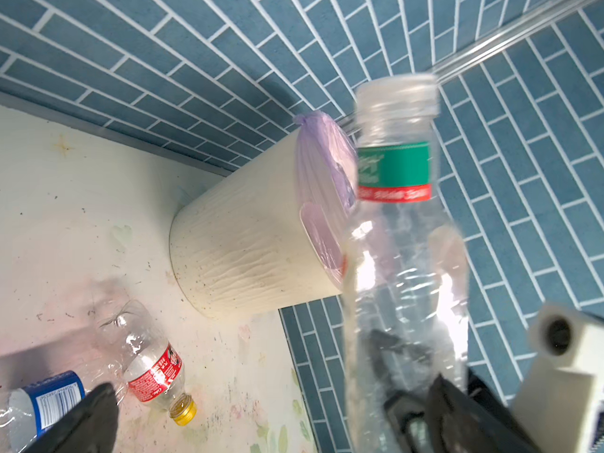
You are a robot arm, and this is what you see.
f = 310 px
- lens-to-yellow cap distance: 15.8 inches
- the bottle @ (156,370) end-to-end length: 6.3 inches
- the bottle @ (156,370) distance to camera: 14.5 inches
